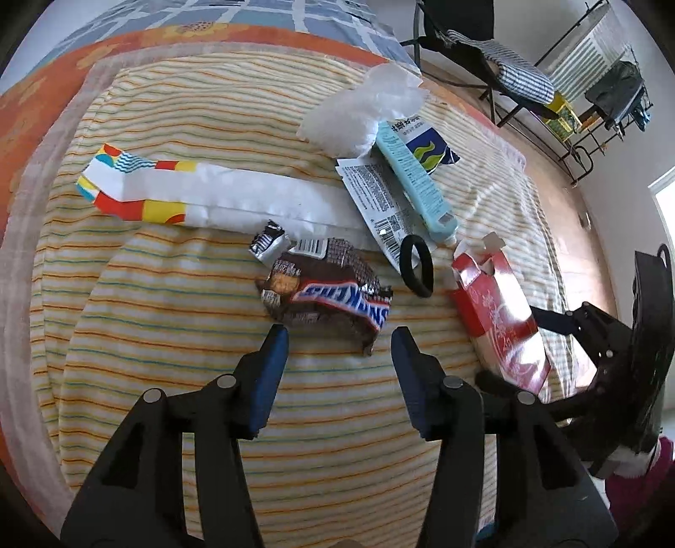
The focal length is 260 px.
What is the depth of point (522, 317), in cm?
16.9
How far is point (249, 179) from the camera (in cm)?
12.4
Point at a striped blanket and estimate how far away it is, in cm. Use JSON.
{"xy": [134, 307], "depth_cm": 9.8}
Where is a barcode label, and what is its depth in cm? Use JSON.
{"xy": [312, 248], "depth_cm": 13.0}
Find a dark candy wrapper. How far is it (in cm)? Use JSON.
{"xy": [319, 282], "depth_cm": 12.0}
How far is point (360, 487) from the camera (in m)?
0.108
